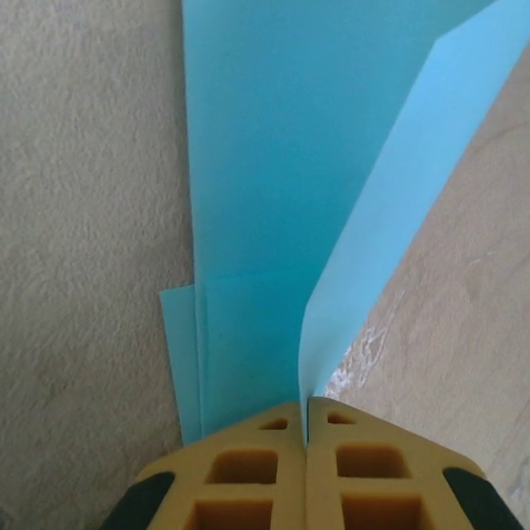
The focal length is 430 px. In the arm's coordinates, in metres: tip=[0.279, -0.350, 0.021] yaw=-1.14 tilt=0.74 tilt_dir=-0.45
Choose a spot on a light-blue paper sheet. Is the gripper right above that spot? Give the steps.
Light-blue paper sheet: at (336, 108)
Where the gripper would land: (293, 412)
Error right in the picture ≈ 0.009 m
Error up in the picture ≈ 0.070 m
Picture right, in the arm's axes = (cos(yaw), sin(yaw)) = (cos(-1.14), sin(-1.14)) = (0.418, -0.909)
Picture up, in the arm's axes = (-sin(yaw), cos(yaw)) = (0.909, 0.418)
Move = error right × picture right + error up × picture up = 0.009 × (0.418, -0.909) + 0.070 × (0.909, 0.418) = (0.067, 0.021) m
Goal = tip + move = (0.279, -0.350) + (0.067, 0.021) = (0.346, -0.329) m
Distance to move = √(0.067² + 0.021²) = 0.070 m
Lined up (within 0.02 m)? 0.070 ≥ 0.02, so no
